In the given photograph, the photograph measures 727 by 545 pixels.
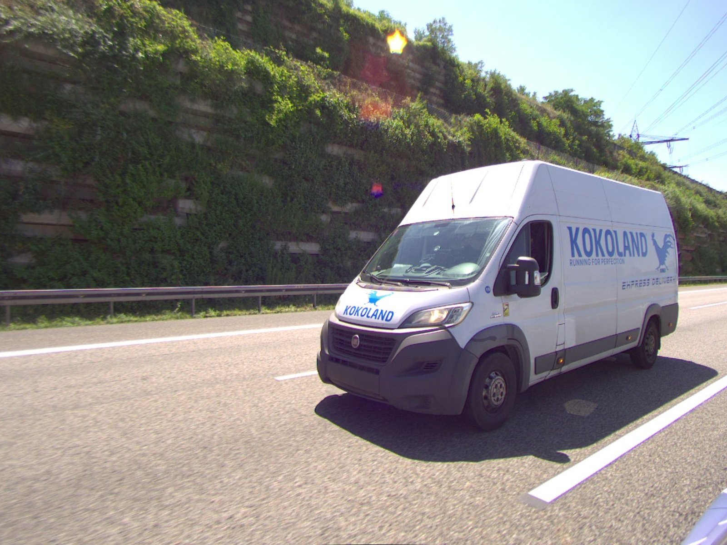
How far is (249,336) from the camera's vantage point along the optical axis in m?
9.09

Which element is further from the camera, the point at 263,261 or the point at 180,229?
the point at 263,261

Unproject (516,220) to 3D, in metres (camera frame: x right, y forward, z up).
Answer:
(1.68, 4.89, 0.55)

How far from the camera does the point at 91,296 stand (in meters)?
10.9

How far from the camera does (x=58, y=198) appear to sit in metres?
13.4

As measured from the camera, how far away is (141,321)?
10864 mm

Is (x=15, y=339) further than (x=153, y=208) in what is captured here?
No

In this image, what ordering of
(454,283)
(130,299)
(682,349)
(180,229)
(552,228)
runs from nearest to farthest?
(454,283), (552,228), (682,349), (130,299), (180,229)

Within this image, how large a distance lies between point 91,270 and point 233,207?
4892 mm

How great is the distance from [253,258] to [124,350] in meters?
9.07

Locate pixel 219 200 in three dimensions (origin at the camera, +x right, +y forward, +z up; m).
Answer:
(-5.03, 15.92, 2.44)

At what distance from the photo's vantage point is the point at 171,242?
14.8m

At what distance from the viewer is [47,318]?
11.4 meters

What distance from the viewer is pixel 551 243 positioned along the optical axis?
523 centimetres

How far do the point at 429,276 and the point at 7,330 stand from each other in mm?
9164

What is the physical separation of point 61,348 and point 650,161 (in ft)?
216

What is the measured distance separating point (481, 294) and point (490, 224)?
1184 millimetres

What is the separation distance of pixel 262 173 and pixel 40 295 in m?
9.00

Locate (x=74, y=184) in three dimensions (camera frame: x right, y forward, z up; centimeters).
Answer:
(-853, 1355, 252)

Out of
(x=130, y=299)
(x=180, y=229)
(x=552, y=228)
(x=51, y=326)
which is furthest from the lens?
(x=180, y=229)

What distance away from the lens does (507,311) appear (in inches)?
167

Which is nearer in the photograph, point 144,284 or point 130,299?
point 130,299

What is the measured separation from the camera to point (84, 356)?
711cm
